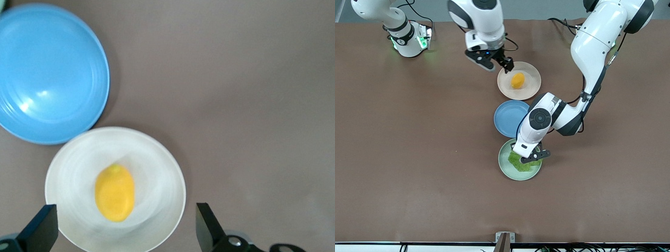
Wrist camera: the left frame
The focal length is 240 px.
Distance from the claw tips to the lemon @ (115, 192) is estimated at 180 mm.
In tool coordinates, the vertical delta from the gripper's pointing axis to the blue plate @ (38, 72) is 111 mm up.
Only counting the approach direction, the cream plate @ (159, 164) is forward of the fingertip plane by 197 mm.
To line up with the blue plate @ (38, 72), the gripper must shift left.
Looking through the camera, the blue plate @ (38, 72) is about 352 mm away.
